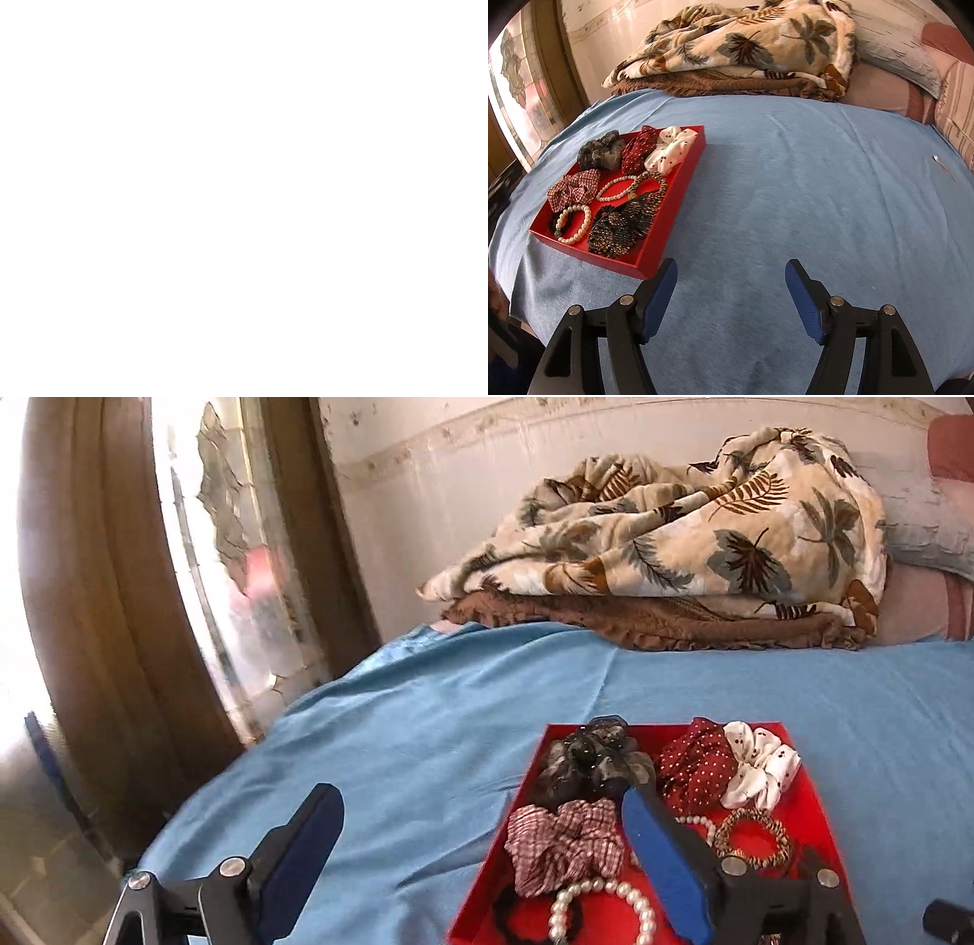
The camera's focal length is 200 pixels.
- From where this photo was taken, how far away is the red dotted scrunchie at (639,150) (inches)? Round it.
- 10 in
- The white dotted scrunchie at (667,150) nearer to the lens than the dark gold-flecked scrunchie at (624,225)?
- nope
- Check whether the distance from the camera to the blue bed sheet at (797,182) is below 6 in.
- nope
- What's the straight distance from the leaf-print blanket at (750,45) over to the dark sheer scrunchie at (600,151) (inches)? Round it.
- 17 in
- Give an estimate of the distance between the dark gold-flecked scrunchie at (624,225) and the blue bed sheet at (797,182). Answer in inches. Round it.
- 8 in
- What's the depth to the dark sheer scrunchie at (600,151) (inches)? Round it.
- 10 in
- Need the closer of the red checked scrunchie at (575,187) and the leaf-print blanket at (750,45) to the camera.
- the red checked scrunchie
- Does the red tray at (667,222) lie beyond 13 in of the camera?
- nope
